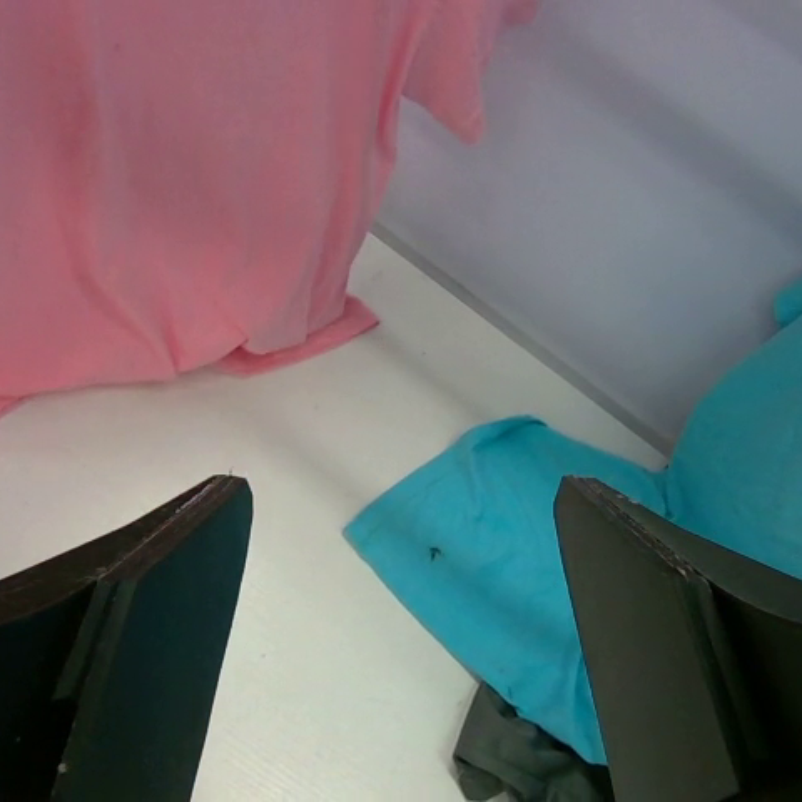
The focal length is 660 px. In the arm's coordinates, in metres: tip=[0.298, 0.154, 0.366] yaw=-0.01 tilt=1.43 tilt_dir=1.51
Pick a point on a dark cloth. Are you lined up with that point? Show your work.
Dark cloth: pixel (503, 756)
Going straight down, the gripper lands at: (223, 706)
Error right in the image ≈ 0.193 m
Error up in the image ≈ -0.026 m
Image right, in the arm's axes = (cos(yaw), sin(yaw)) = (cos(-0.01), sin(-0.01)) = (1.000, -0.010)
Image up, in the arm's axes = (-sin(yaw), cos(yaw)) = (0.010, 1.000)
Move = error right × image right + error up × image up = 0.193 × (1.000, -0.010) + (-0.026) × (0.010, 1.000) = (0.193, -0.028) m
New position = tip + move = (0.298, 0.154) + (0.193, -0.028) = (0.491, 0.126) m
Distance to move = √(0.193² + (-0.028)²) = 0.195 m
Lined up (within 0.02 m)? 0.195 ≥ 0.02, so no
